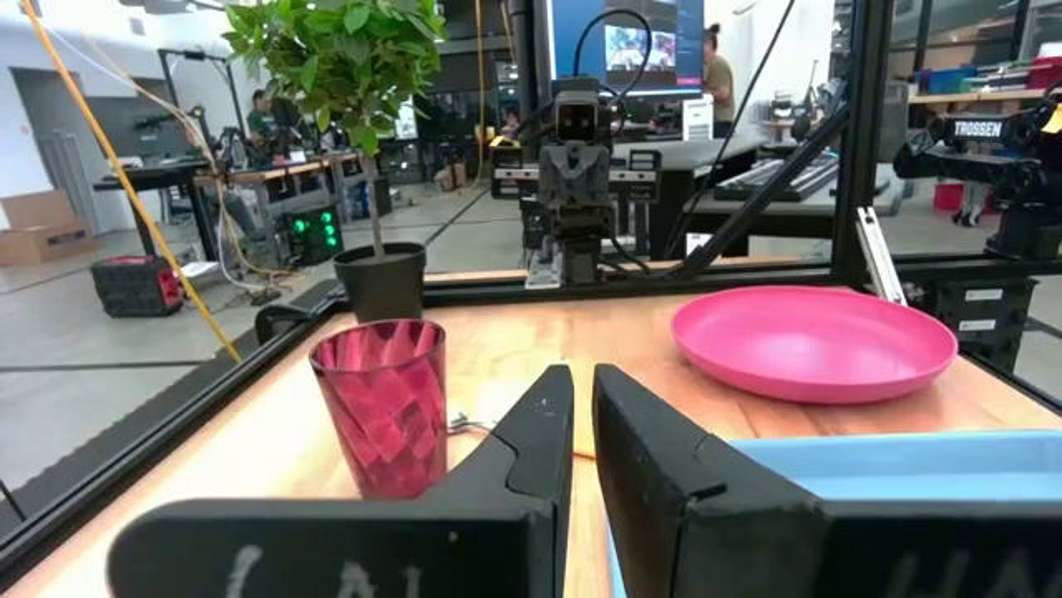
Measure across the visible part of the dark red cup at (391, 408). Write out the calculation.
True size ≈ 7.3 cm
Endpoints: (328, 410), (445, 407)
Size in the image = √((445 - 328)² + (410 - 407)²) = 117 px
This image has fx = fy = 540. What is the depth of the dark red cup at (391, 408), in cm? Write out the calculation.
Distance from the camera = focal length · true size / size in the image = 540 · 7.3 / 117 = 33.7 cm
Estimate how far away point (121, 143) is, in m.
3.71
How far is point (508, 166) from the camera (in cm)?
58.8
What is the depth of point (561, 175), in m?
0.55
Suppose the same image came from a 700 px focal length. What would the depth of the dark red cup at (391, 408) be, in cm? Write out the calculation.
Distance from the camera = focal length · true size / size in the image = 700 · 7.3 / 117 = 43.7 cm
